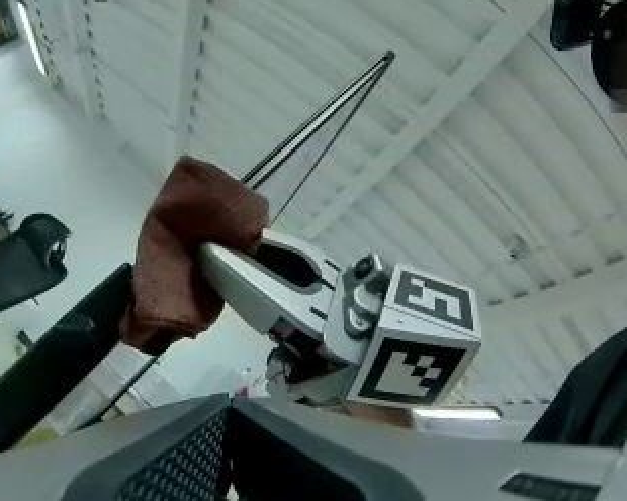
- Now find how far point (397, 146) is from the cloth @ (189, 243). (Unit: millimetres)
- 1850 mm
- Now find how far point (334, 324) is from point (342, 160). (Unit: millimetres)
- 2139 mm
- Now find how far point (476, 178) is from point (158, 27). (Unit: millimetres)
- 2686 mm
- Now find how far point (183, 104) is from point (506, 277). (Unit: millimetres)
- 2999 mm
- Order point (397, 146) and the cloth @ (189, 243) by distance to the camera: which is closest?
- the cloth @ (189, 243)
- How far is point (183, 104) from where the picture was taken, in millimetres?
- 2438 mm
